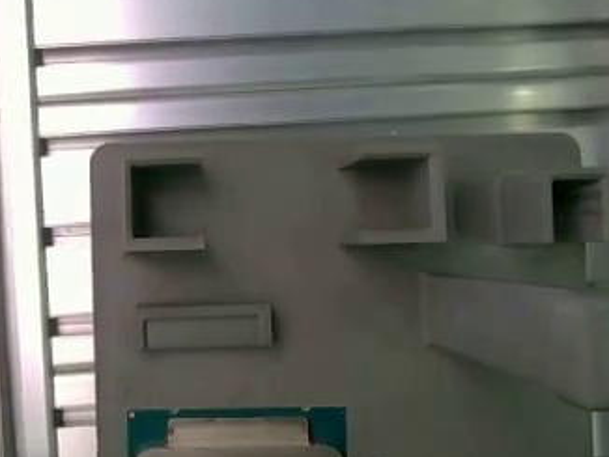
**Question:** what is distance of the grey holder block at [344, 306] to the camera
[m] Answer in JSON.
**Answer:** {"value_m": 0.331}

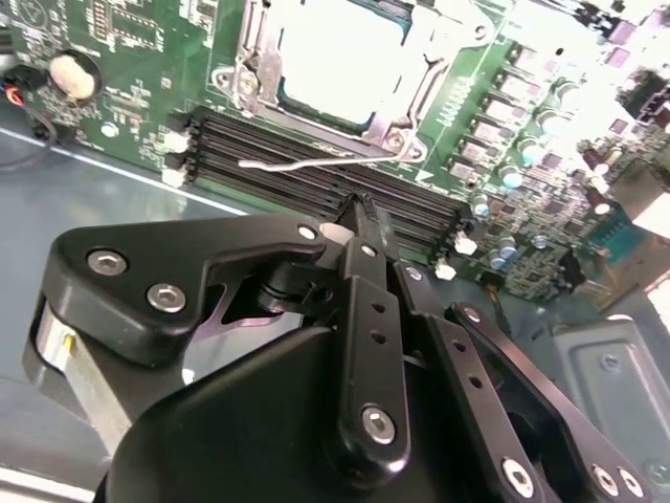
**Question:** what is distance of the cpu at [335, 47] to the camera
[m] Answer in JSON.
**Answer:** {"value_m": 0.164}

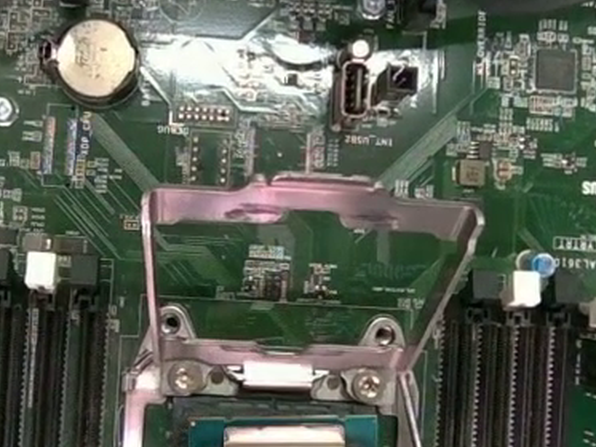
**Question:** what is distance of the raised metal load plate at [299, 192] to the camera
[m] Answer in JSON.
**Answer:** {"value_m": 0.168}

